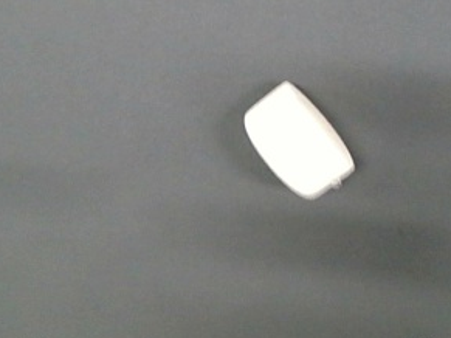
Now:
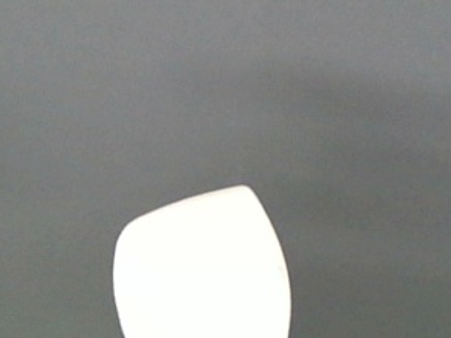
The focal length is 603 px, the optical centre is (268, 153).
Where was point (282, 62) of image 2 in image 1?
[337, 233]
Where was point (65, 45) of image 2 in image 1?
[39, 215]
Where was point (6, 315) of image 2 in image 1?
out of view
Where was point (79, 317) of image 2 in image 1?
out of view
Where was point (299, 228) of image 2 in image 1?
out of view
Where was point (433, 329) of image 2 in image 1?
out of view
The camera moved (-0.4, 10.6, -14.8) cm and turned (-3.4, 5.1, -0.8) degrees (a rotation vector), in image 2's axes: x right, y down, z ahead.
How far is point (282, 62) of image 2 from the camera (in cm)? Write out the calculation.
Same point in image 1: (337, 233)
Lens distortion: small
Without the rotation = (337, 233) rotated by (3.4, -5.1, 0.8) degrees = (282, 197)
Shift in y = 197 - 62 = 135 px
Pixels from centre = 197 - 153 = 44 px
Depth = (focal length * move down - pixels from centre * move ahead) / shift = (603 * 10.6 - 44 * (-14.8)) / 135 = (6391.8 - (-651.2)) / 135 = 7043 / 135 = 52.2 cm
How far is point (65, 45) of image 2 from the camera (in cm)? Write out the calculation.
Same point in image 1: (39, 215)
Lens distortion: small
Without the rotation = (39, 215) rotated by (3.4, -5.1, 0.8) degrees = (-24, 177)
Shift in y = 177 - 45 = 132 px
Pixels from centre = 177 - 153 = 24 px
Depth = (focal length * move down - pixels from centre * move ahead) / shift = (603 * 10.6 - 24 * (-14.8)) / 132 = (6391.8 - (-355.2)) / 132 = 6747 / 132 = 51.1 cm
